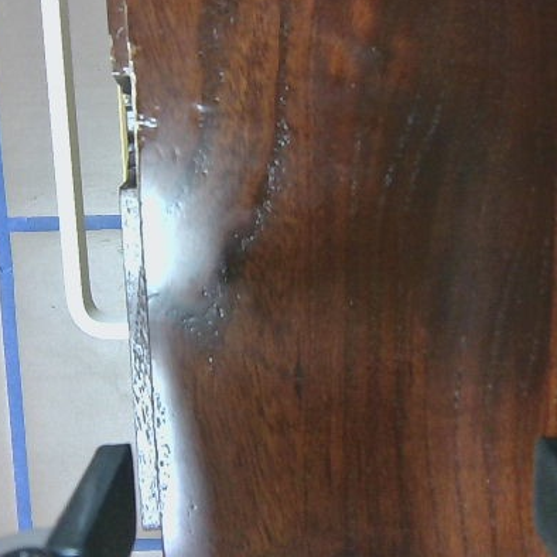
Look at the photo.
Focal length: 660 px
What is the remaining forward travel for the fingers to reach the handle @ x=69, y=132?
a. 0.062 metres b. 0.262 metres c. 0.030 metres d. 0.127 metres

d.

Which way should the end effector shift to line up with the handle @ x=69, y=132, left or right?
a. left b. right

a.

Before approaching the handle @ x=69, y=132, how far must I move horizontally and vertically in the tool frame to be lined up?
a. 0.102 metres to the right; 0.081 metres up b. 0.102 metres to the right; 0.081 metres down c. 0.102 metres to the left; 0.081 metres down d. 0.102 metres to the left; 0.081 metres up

d.

